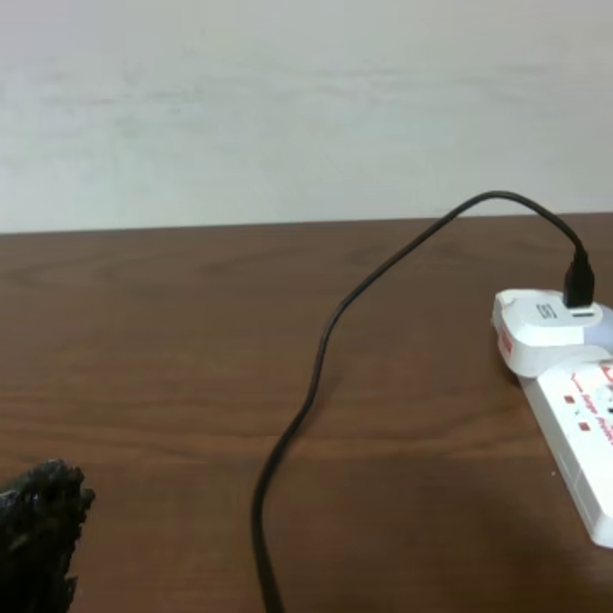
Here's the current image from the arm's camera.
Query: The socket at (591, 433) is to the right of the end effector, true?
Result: yes
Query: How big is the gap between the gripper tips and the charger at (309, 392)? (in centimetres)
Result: 27.5
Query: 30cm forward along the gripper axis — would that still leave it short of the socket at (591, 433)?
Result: no
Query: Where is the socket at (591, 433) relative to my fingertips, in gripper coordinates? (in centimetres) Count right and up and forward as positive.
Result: 13.4, -11.5, 16.9
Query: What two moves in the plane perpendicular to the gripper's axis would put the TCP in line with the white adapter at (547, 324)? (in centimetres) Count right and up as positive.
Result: 12.3, -7.7
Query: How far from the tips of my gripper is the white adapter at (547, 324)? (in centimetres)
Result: 26.6
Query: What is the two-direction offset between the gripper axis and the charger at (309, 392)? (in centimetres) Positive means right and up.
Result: -2.2, -13.5
